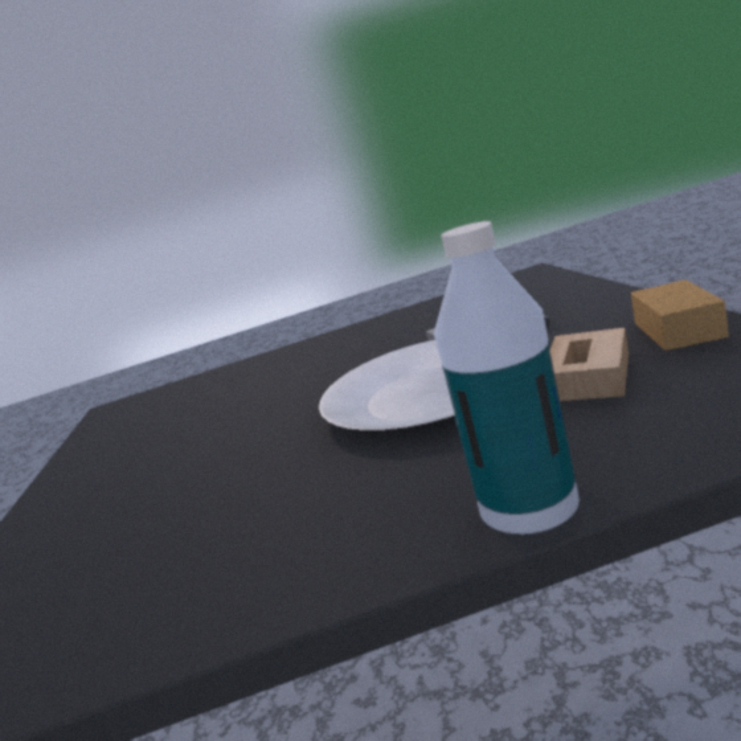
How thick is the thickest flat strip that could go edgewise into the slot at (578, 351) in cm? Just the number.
2.2
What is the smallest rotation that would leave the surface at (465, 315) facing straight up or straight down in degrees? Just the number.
61
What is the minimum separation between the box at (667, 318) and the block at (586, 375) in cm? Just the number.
3.0
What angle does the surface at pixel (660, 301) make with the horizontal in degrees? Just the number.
0
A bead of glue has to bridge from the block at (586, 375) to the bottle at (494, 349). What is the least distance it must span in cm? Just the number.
12.5
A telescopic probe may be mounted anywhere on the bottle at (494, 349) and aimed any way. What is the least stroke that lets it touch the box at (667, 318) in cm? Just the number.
23.3
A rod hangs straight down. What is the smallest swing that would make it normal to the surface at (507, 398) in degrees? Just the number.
90
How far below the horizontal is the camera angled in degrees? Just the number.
19
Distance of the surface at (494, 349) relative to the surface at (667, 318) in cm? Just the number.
31.3
